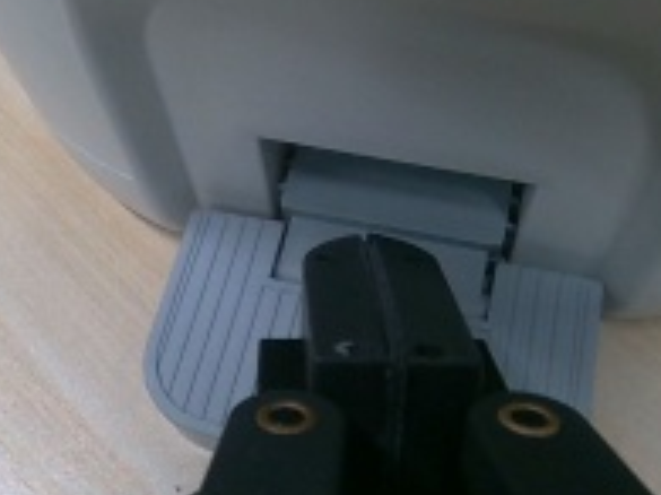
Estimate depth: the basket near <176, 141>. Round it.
I don't see any basket in this image.
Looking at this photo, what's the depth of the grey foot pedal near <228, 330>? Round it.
Around 4 in.
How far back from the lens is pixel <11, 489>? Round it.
Looks like 5 in.
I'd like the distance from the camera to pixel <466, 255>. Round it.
Maybe 4 in.
